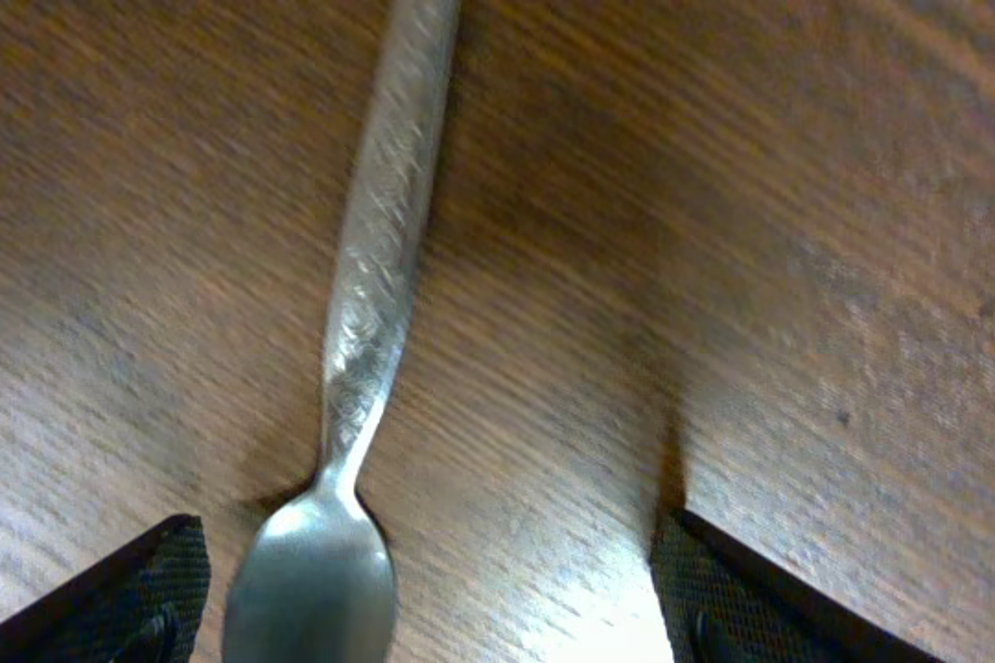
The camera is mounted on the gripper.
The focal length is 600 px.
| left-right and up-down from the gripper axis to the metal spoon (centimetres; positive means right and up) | (-2.0, -1.4) |
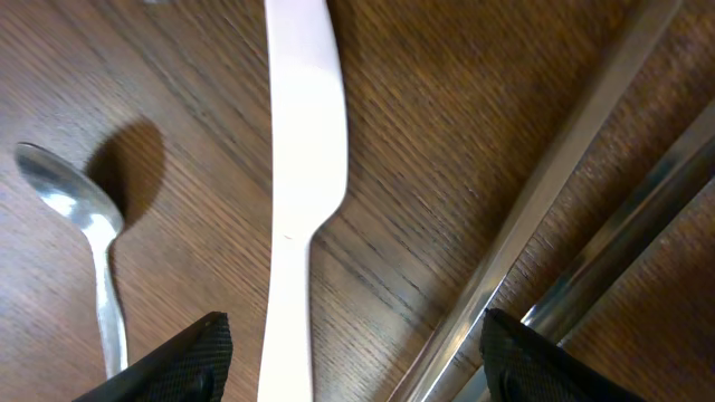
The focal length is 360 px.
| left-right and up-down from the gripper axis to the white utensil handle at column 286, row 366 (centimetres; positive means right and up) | (-2.6, -4.3) |
